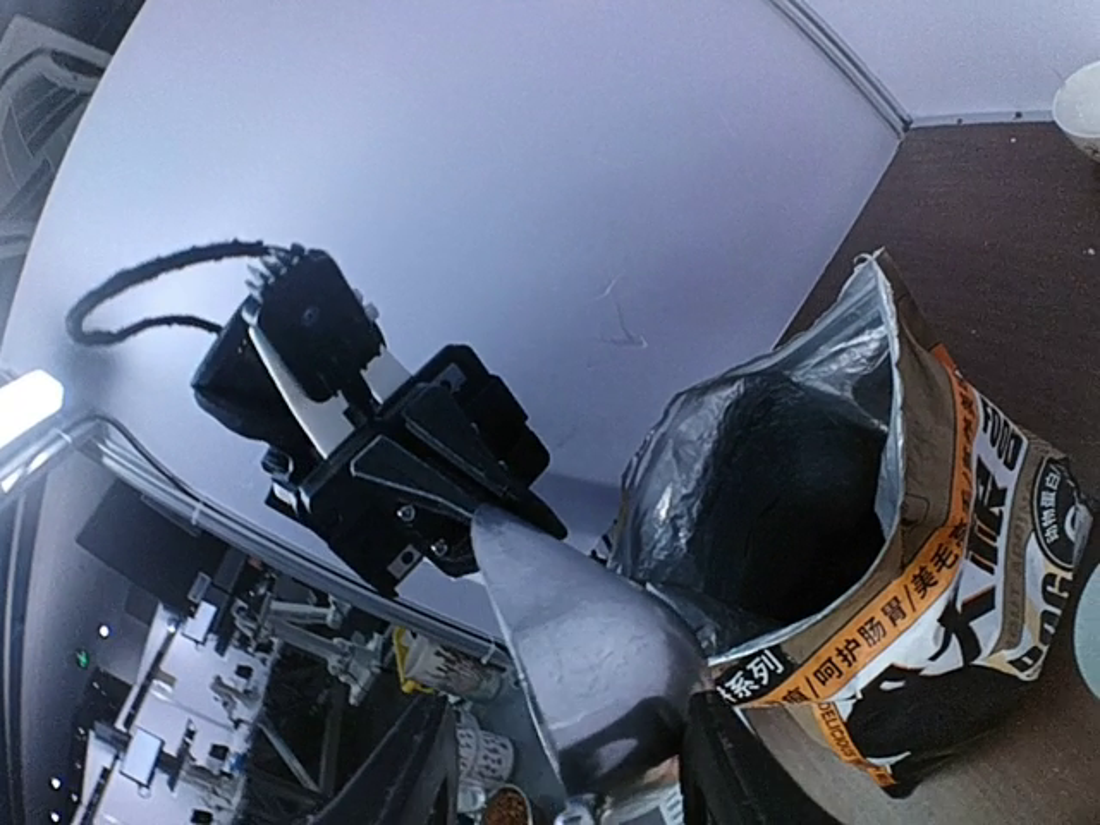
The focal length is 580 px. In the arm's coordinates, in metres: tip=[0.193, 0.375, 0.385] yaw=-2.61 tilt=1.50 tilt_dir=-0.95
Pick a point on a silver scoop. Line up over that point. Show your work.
Silver scoop: at (609, 662)
Spot straight below the gripper: (568, 721)
Gap right in the picture: about 0.007 m
Gap up in the picture: about 0.011 m
Picture right, in the arm's axes = (cos(yaw), sin(yaw)) = (cos(-2.61), sin(-2.61)) = (-0.862, -0.507)
Picture up, in the arm's axes = (-sin(yaw), cos(yaw)) = (0.507, -0.862)
Move = gap right * picture right + gap up * picture up = 0.007 * (-0.862, -0.507) + 0.011 * (0.507, -0.862) = (0.000, -0.013) m
New position = tip + move = (0.193, 0.375) + (0.000, -0.013) = (0.193, 0.362) m
Length of the move = sqrt(0.000^2 + (-0.013)^2) = 0.013 m
Already lined up (within 0.02 m)? 0.013 < 0.02, so yes
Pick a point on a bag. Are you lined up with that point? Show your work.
Bag: at (896, 482)
Spot straight below the gripper: (568, 721)
Gap right in the picture: about 0.055 m
Gap up in the picture: about 0.080 m
Picture right, in the arm's axes = (cos(yaw), sin(yaw)) = (cos(-2.61), sin(-2.61)) = (-0.862, -0.507)
Picture up, in the arm's axes = (-sin(yaw), cos(yaw)) = (0.507, -0.862)
Move = gap right * picture right + gap up * picture up = 0.055 * (-0.862, -0.507) + 0.080 * (0.507, -0.862) = (-0.007, -0.097) m
New position = tip + move = (0.193, 0.375) + (-0.007, -0.097) = (0.186, 0.278) m
Length of the move = sqrt((-0.007)^2 + (-0.097)^2) = 0.097 m
Lined up (within 0.02 m)? 0.097 >= 0.02, so no
